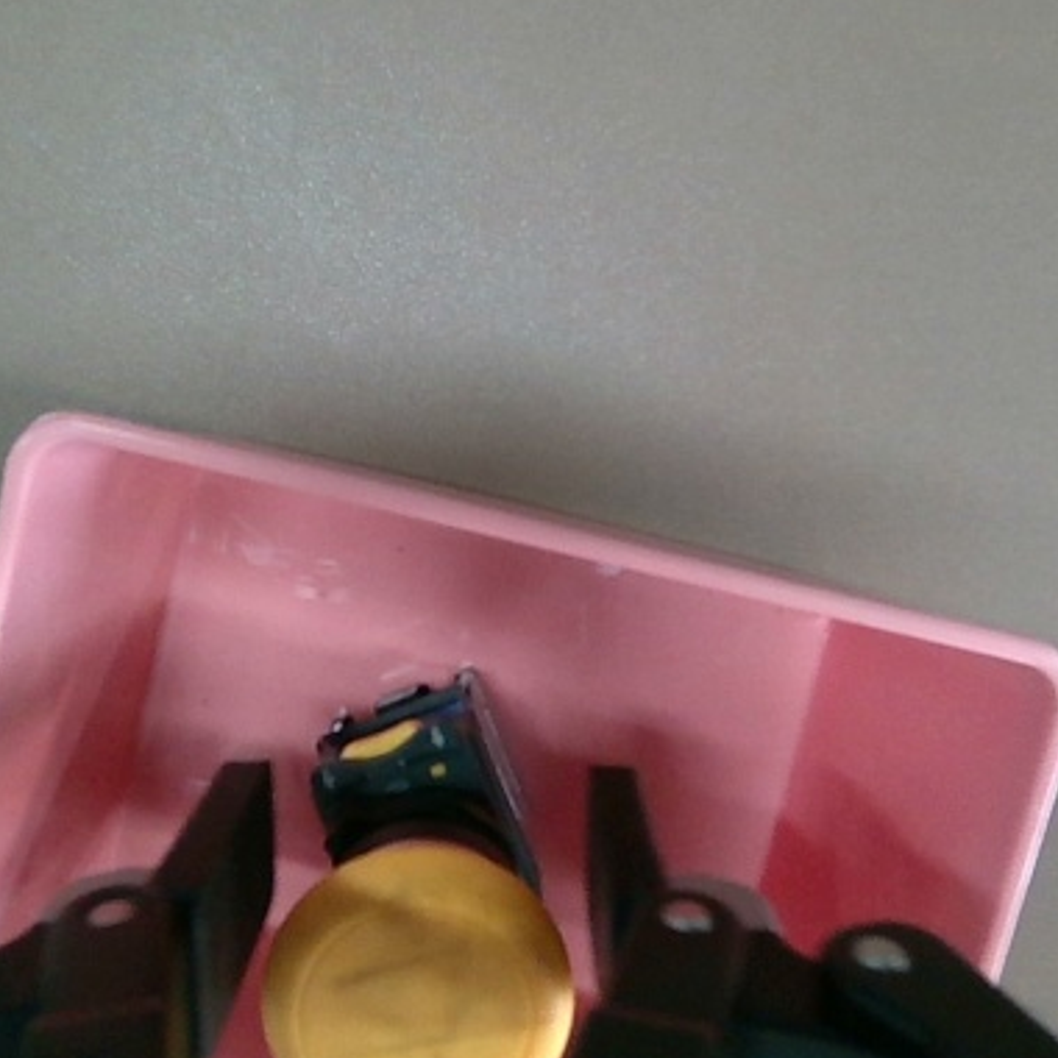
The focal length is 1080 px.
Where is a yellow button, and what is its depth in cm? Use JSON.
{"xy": [419, 973], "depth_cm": 13.1}
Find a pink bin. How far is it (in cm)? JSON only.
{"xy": [845, 753], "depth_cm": 19.7}
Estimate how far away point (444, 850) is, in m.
0.14
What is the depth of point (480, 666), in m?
0.21
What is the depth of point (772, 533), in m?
0.21
